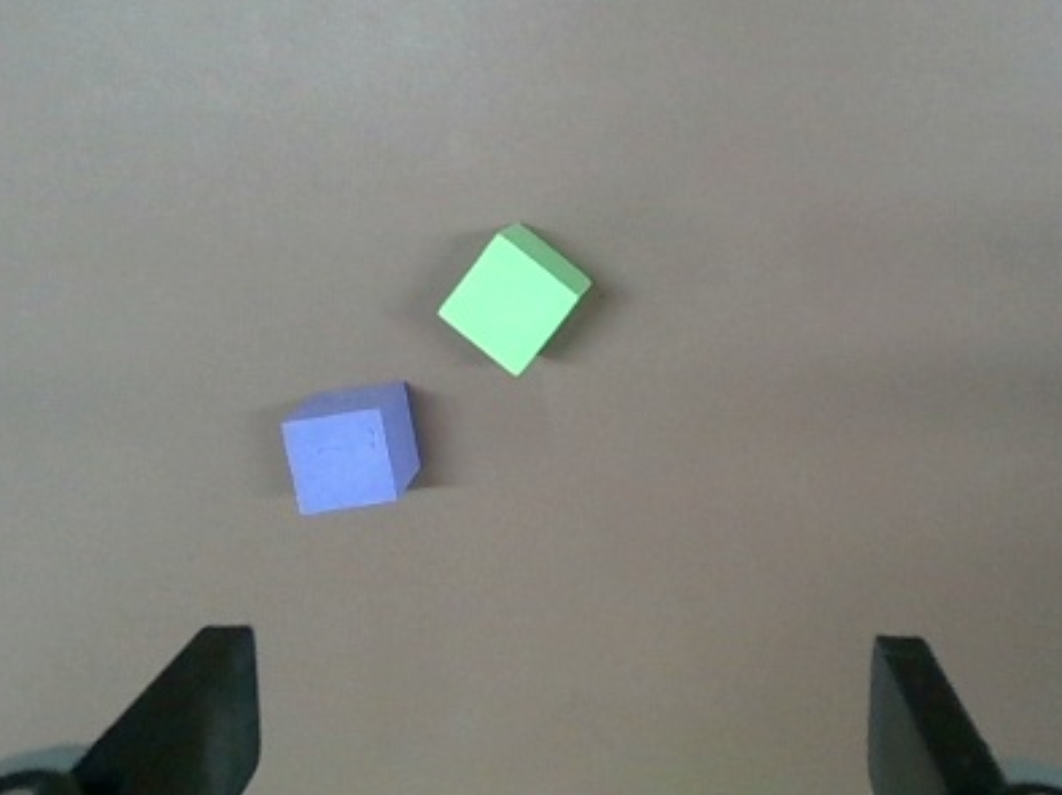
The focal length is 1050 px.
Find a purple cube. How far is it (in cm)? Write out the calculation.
Pixel: (349, 443)
Edge pixels: (289, 458), (414, 437)
Apparent span = sqrt((414 - 289)^2 + (458 - 437)^2) = 127 px
Actual span: about 7.6 cm
Distance = focal length * actual span / apparent span = 1050 * 7.6 / 127 = 62.8 cm
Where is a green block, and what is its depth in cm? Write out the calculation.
Pixel: (518, 295)
Edge pixels: (474, 265), (556, 331)
Apparent span = sqrt((556 - 474)^2 + (331 - 265)^2) = 105 px
Actual span: about 6.0 cm
Distance = focal length * actual span / apparent span = 1050 * 6.0 / 105 = 60.0 cm
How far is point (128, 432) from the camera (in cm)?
68.9
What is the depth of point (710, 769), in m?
0.719
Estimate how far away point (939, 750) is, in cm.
11.9
